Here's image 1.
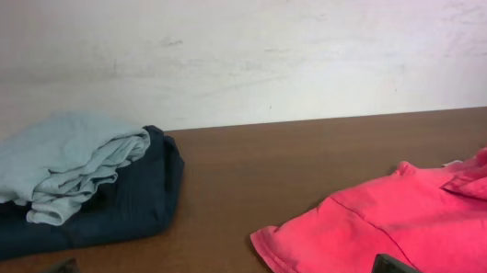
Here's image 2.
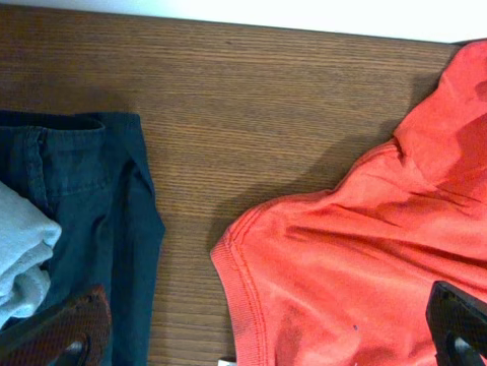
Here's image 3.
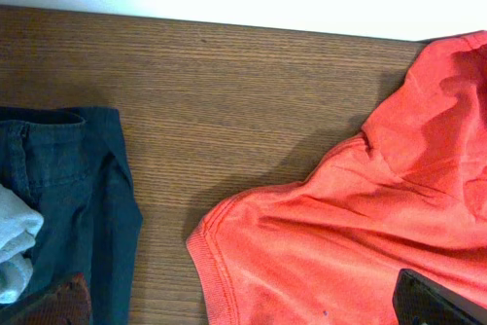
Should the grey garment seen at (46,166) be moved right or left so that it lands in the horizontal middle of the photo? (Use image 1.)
Right
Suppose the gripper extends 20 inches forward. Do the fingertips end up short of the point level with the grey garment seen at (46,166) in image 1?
No
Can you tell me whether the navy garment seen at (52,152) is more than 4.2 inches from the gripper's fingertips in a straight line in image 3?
Yes
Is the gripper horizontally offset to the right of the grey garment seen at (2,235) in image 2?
Yes
